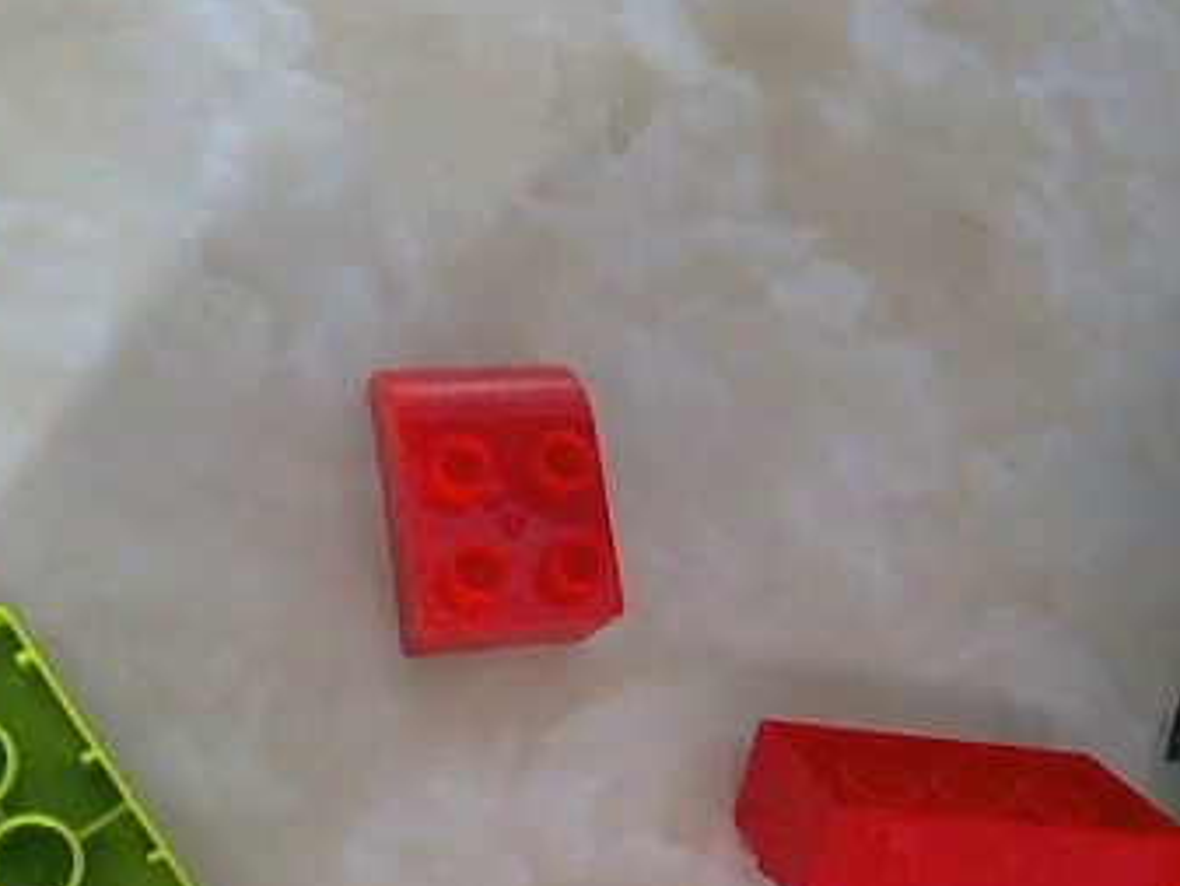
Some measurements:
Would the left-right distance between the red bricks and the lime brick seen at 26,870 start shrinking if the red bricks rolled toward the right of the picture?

No

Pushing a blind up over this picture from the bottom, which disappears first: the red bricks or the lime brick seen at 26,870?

The lime brick

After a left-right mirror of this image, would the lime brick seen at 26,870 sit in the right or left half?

Right

